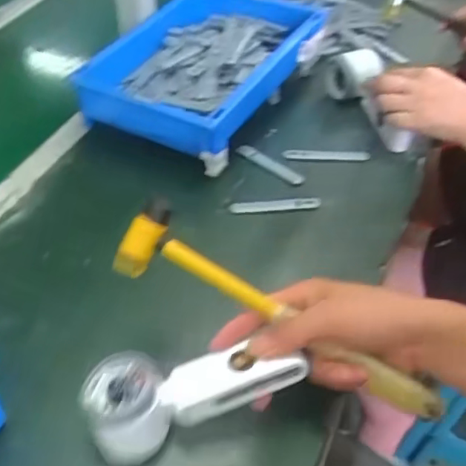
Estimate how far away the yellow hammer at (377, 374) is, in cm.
43.3
